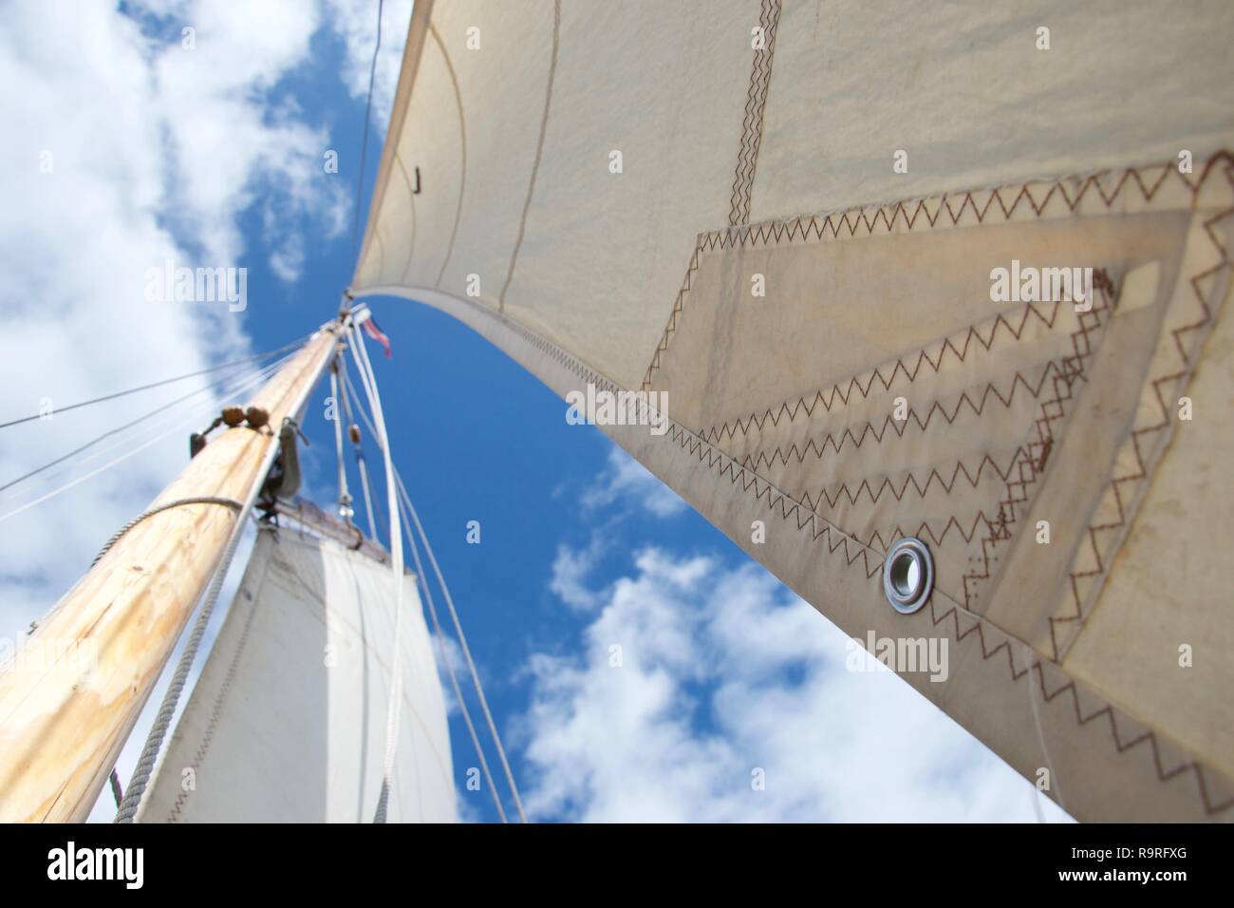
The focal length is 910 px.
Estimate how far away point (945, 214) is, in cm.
47.3
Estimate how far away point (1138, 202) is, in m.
0.401
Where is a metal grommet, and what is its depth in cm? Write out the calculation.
Position in the image: (908, 575)
Endpoints: (906, 614), (911, 537)
Size in the image = √((911 - 906)² + (614 - 537)²) = 77 px
Actual size ≈ 4.0 cm
Distance from the camera = focal length · actual size / size in the image = 910 · 4.0 / 77 = 47.3 cm
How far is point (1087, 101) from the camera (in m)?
0.426
